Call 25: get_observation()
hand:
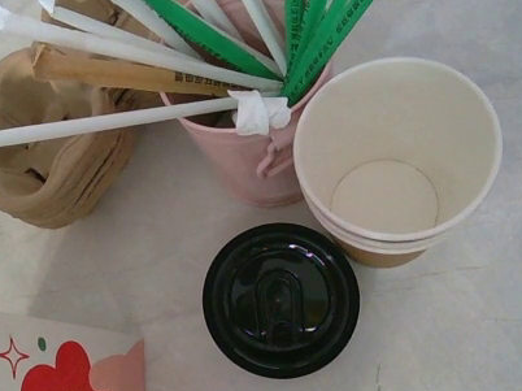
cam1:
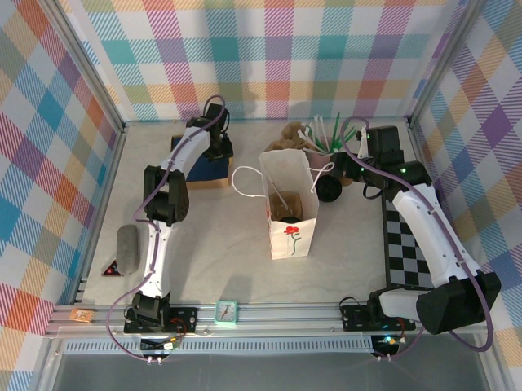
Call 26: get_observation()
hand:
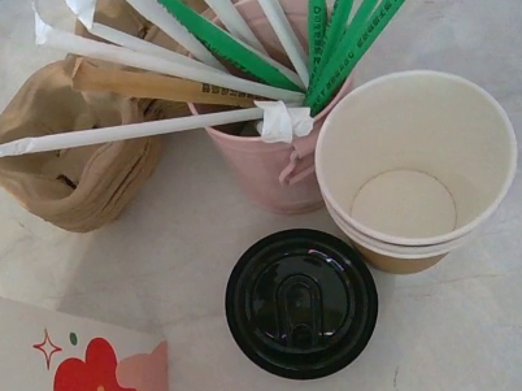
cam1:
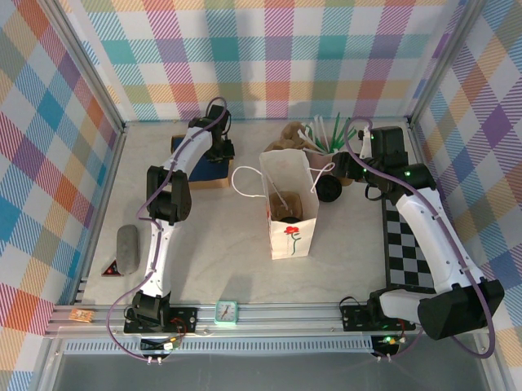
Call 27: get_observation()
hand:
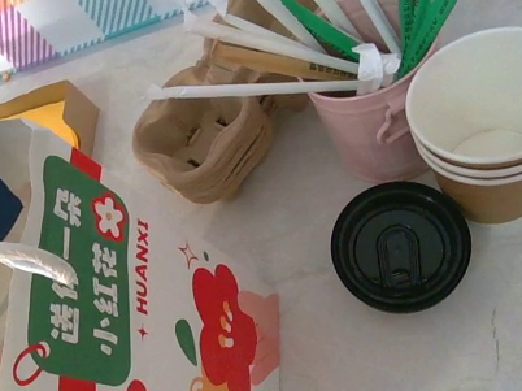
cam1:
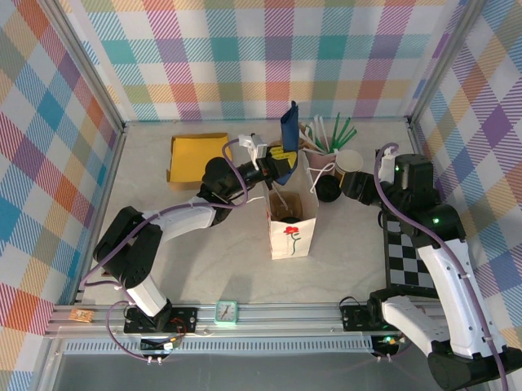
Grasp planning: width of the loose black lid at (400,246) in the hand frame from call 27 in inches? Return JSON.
{"value_in": 3.5}
